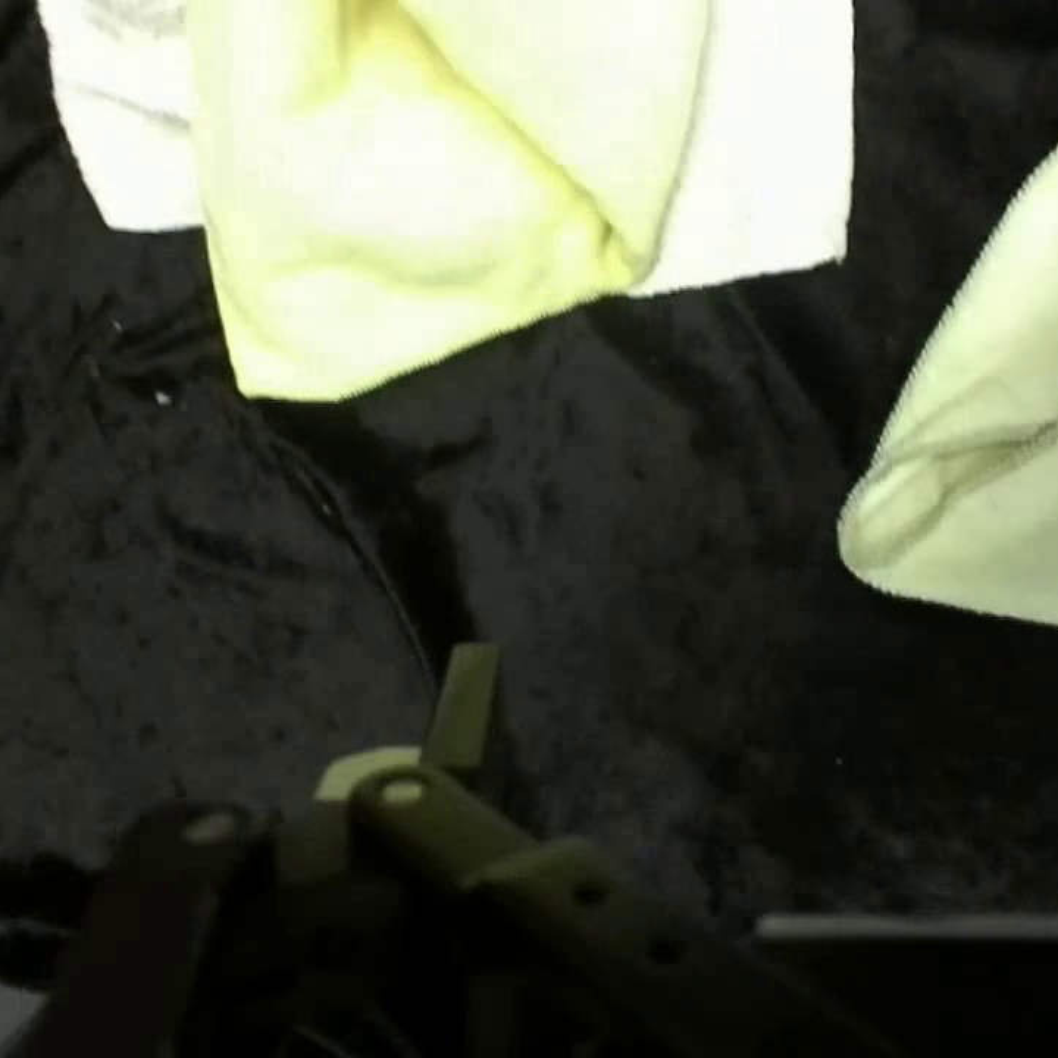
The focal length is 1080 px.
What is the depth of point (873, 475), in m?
0.336
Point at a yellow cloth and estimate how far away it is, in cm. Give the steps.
Position in the image: (440, 137)
Edges: (203, 199), (669, 199)
Apparent span = 669 - 203 = 466 px
True span: about 15.2 cm
Depth = focal length * true span / apparent span = 1080 * 15.2 / 466 = 35.2 cm
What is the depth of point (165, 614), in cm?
40.9
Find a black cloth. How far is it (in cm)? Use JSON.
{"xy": [60, 589], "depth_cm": 41.5}
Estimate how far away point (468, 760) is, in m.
0.126
